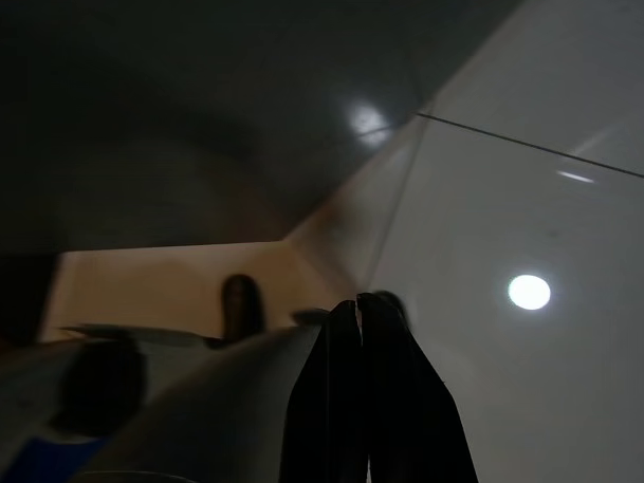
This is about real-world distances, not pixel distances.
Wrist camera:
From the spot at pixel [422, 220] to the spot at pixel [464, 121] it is 15.4 centimeters.
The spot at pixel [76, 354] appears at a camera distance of 35.0 centimeters.
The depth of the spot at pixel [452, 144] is 61.7 centimeters.
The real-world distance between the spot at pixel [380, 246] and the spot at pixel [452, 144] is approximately 18.2 centimeters.
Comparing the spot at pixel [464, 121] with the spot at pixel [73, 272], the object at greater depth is the spot at pixel [73, 272].
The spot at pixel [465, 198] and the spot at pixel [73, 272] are 73.3 centimeters apart.
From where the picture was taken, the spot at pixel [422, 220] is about 63.0 centimeters away.
